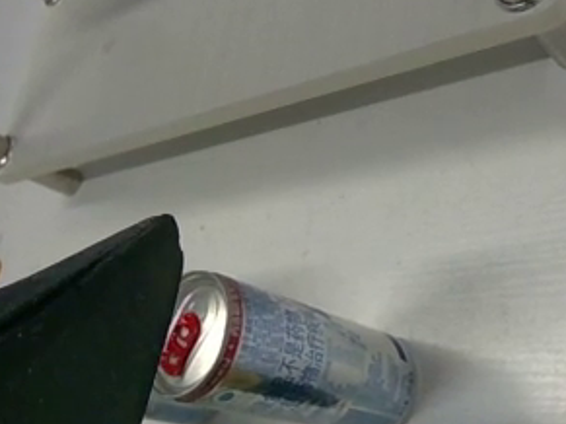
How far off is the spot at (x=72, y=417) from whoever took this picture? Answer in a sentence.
In camera coordinates, the spot at (x=72, y=417) has a depth of 117 mm.
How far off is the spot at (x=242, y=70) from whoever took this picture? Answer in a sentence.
In camera coordinates, the spot at (x=242, y=70) has a depth of 479 mm.
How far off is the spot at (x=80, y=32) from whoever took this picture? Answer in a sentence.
In camera coordinates, the spot at (x=80, y=32) has a depth of 646 mm.
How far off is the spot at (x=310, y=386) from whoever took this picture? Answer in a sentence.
In camera coordinates, the spot at (x=310, y=386) has a depth of 343 mm.
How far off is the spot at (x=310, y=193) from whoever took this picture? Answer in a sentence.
In camera coordinates, the spot at (x=310, y=193) has a depth of 496 mm.
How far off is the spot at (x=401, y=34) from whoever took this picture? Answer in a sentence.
In camera coordinates, the spot at (x=401, y=34) has a depth of 395 mm.
